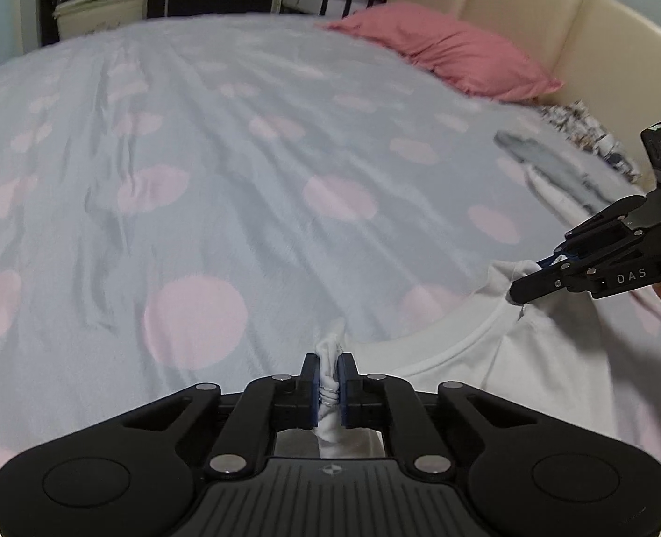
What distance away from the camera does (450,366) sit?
0.689 feet

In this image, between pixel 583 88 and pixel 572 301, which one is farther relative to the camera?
pixel 583 88

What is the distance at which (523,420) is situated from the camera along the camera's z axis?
7.3cm

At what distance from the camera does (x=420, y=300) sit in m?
0.269

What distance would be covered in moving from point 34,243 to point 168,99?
0.310m

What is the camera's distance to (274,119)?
0.430m

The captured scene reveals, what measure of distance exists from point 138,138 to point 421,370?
386 mm

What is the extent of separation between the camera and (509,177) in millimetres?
476

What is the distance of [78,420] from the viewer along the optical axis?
0.495ft

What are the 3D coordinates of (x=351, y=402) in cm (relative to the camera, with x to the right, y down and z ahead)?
(0.6, 3.9, 9.6)

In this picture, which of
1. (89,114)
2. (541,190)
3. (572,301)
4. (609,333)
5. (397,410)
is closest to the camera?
(397,410)

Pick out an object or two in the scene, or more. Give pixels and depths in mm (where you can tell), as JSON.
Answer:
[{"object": "pink pillow", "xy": [442, 52], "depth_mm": 827}, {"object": "bed", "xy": [217, 164], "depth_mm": 337}, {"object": "cream headboard", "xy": [586, 28]}, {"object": "grey garment", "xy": [540, 154], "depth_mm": 523}, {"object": "white shirt", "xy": [540, 364], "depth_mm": 216}]

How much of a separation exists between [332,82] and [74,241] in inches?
20.53

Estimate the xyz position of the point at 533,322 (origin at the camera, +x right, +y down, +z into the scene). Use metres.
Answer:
(0.155, 0.040, 0.231)

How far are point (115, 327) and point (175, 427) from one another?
17.0 centimetres

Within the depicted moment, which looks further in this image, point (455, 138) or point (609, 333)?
point (455, 138)

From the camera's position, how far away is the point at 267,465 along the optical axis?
0.193ft

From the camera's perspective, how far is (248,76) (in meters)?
0.539
